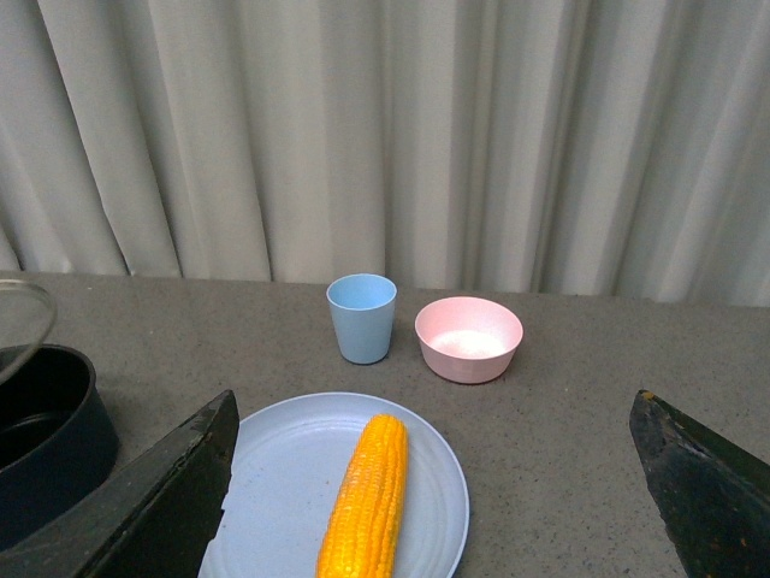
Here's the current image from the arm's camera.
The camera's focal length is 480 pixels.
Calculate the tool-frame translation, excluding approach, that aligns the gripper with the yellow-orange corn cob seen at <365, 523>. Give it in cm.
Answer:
Left 2.2 cm; down 22.5 cm.
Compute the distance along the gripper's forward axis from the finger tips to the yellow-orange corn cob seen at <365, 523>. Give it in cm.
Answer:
12.6 cm.
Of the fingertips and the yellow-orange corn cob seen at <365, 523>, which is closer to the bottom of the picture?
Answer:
The yellow-orange corn cob seen at <365, 523>.
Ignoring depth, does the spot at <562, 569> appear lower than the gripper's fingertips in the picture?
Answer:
Yes.
